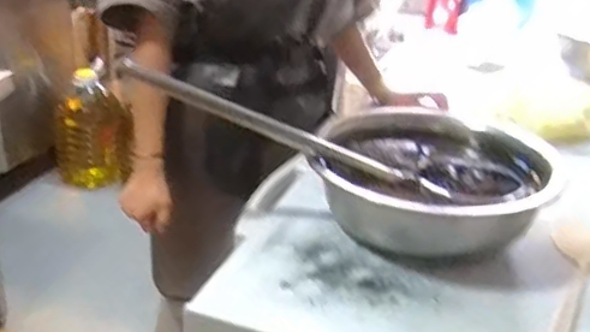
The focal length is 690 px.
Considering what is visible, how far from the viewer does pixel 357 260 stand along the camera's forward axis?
869 mm

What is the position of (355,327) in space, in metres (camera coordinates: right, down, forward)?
(0.065, 0.176, 0.759)

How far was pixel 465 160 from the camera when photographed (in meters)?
0.950

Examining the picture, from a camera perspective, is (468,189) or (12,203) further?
(12,203)

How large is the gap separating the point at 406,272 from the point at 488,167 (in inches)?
7.61

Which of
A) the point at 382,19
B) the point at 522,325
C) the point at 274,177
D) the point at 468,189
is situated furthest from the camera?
the point at 382,19

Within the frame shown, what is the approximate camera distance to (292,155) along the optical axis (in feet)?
3.708

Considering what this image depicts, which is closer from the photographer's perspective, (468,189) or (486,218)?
(486,218)

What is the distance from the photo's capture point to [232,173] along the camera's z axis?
1141 mm

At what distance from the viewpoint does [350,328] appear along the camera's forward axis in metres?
0.757

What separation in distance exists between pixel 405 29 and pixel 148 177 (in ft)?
5.552

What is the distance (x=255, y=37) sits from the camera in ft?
3.711

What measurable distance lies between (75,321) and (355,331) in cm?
134.8

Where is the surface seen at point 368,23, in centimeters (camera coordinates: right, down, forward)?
(25.2, -49.3, 240.6)

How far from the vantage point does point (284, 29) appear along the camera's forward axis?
114.9 centimetres

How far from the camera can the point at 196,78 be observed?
1.138m

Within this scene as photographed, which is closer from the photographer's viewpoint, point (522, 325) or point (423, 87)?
point (522, 325)

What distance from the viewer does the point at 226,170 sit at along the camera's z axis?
3.745 feet

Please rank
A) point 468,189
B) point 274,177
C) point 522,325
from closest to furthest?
point 522,325, point 468,189, point 274,177

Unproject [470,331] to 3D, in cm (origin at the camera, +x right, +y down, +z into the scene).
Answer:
(18.8, 17.8, 75.9)

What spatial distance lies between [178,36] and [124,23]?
0.295ft

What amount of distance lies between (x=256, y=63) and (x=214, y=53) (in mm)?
72

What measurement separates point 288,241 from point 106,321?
112.7 cm
